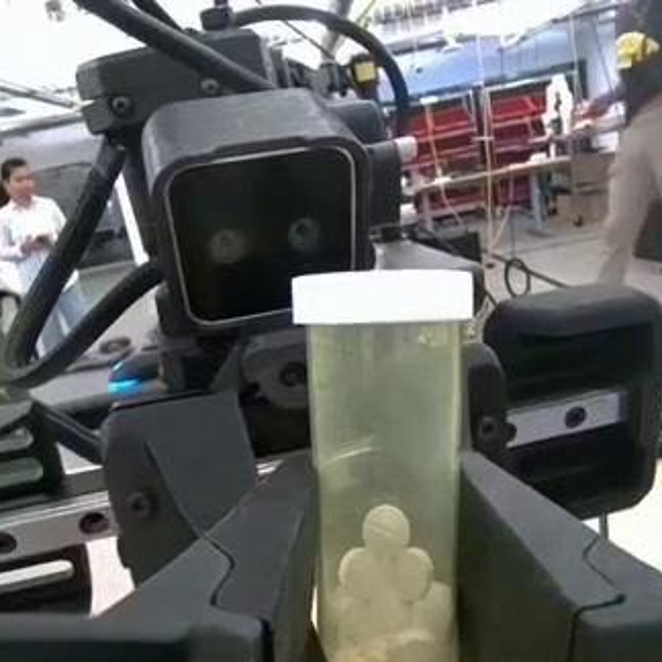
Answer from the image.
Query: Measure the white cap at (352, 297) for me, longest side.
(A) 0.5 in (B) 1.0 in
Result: B
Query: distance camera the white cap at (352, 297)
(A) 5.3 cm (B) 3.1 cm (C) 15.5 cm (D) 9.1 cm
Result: D
